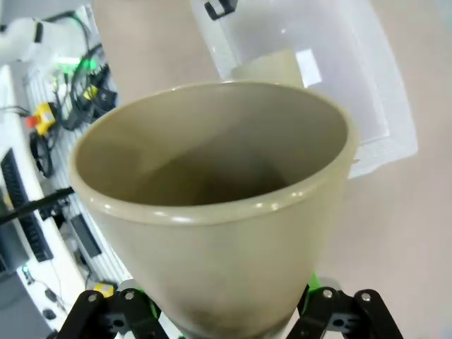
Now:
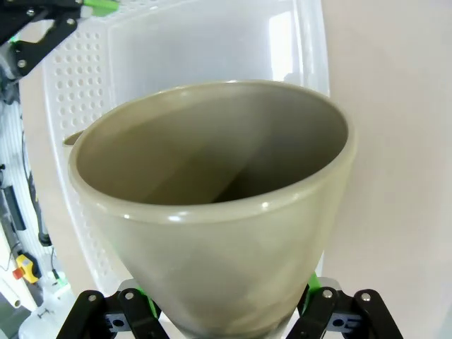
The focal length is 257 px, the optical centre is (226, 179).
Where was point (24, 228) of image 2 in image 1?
[99, 252]
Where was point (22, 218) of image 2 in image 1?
[97, 244]
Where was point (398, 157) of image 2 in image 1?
[410, 51]
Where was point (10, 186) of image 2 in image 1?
[79, 215]
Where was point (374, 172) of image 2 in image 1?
[402, 62]
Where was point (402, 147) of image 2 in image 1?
[409, 46]
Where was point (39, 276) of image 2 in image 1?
hidden
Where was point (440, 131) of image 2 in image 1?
[424, 33]
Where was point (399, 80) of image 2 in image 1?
[394, 13]
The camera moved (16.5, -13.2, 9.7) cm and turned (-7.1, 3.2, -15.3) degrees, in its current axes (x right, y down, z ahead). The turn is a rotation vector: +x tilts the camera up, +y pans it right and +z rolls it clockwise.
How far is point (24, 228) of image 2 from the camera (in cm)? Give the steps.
Same point in image 1: (99, 252)
Lens distortion: too large to triangulate
Depth ≈ 63.5 cm
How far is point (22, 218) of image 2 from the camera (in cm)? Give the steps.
Same point in image 1: (97, 244)
Lens distortion: too large to triangulate
Depth ≈ 63.0 cm
